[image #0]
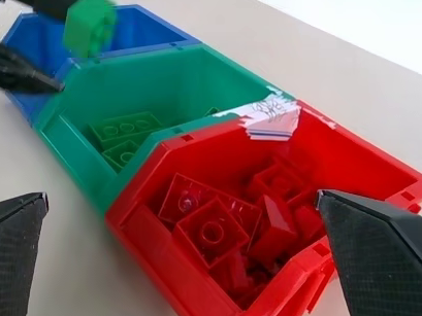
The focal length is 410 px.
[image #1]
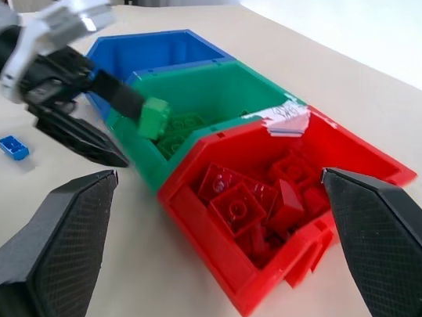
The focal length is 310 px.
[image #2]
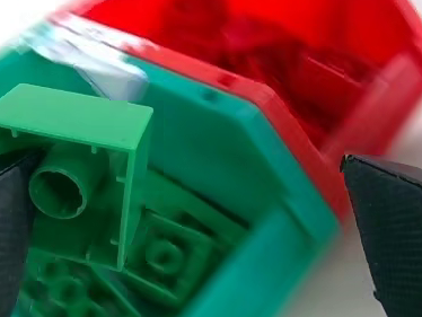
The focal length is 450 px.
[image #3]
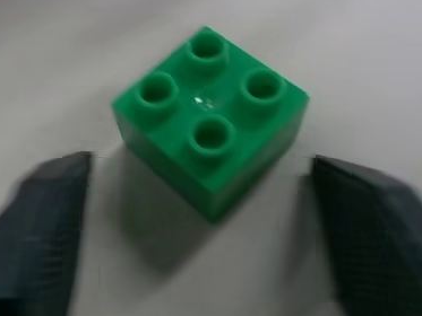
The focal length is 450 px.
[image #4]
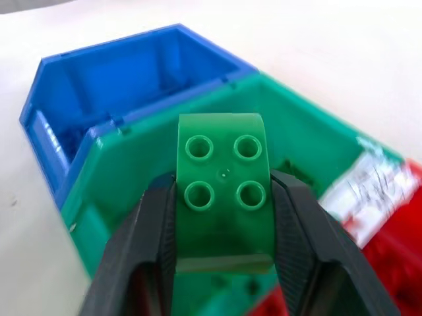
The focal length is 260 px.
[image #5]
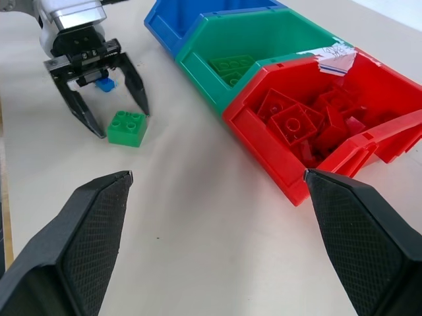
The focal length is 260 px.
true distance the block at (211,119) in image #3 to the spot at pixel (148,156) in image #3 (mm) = 20
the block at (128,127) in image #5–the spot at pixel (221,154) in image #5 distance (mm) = 97
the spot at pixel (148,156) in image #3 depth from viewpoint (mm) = 102
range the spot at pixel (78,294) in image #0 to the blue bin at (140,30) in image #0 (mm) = 306
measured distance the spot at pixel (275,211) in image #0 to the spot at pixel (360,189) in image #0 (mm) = 79
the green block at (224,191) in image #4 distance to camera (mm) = 82
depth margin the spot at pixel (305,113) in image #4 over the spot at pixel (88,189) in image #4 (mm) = 27
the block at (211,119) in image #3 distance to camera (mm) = 91
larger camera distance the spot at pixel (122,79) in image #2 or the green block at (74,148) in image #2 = spot at pixel (122,79) in image #2
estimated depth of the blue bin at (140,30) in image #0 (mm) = 449
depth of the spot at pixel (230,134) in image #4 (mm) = 90
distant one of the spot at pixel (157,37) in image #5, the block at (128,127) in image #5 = spot at pixel (157,37) in image #5
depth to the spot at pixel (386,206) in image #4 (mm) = 136
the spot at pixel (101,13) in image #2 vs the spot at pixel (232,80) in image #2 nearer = spot at pixel (232,80) in image #2
